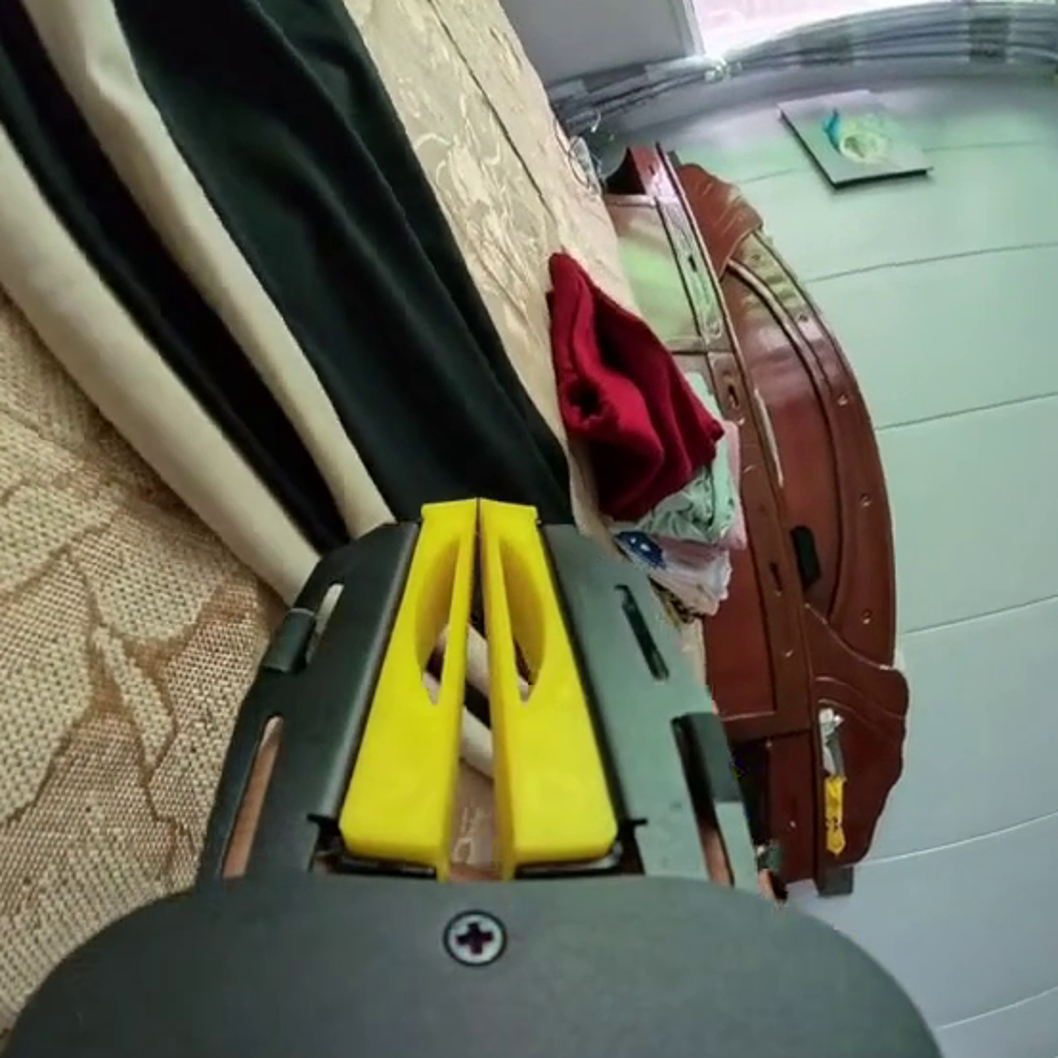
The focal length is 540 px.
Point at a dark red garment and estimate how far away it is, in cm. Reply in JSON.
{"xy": [603, 345], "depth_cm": 74.7}
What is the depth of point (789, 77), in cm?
174.1
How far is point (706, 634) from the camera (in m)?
1.133
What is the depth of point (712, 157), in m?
1.962
